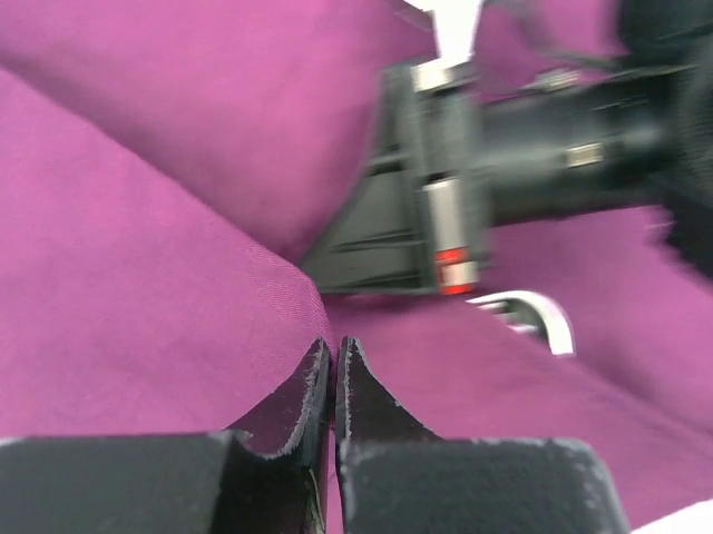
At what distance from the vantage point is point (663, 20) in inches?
5.54

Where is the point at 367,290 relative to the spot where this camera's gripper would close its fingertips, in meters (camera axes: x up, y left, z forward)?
(0.015, -0.010, 0.063)

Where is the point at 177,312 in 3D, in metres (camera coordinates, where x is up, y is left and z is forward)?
(-0.020, 0.089, 0.207)

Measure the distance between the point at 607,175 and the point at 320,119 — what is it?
144mm

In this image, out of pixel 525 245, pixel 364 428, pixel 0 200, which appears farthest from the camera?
pixel 525 245

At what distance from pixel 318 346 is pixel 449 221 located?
0.08 meters

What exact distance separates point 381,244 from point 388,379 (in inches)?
2.72

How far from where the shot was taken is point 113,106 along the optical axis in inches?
8.65

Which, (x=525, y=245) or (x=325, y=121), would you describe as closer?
(x=325, y=121)

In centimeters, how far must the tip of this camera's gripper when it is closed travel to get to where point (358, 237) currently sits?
7.3

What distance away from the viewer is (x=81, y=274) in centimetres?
20.4

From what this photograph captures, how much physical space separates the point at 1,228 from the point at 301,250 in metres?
0.14

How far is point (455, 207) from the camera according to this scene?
6.91 inches

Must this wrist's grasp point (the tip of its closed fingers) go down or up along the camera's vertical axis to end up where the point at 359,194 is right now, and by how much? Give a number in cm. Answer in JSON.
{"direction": "up", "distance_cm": 6.0}

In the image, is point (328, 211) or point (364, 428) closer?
point (364, 428)

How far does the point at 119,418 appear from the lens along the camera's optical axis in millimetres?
202

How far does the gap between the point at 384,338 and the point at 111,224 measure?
14.2 cm

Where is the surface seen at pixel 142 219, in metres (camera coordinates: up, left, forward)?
(0.024, 0.104, 0.202)

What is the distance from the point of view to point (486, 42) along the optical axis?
242 mm

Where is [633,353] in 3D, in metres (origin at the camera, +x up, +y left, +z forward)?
(-0.053, -0.173, 0.276)

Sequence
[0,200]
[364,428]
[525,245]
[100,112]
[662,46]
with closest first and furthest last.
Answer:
[364,428] → [662,46] → [0,200] → [100,112] → [525,245]

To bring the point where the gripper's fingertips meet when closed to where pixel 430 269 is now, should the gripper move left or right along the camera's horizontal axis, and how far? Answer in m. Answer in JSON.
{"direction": "right", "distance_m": 0.037}

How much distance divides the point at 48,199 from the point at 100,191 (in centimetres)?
2.4

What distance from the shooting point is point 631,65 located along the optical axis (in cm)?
15.6

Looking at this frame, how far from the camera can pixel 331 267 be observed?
0.715 ft

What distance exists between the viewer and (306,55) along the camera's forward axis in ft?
0.76

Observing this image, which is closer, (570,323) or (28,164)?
(28,164)
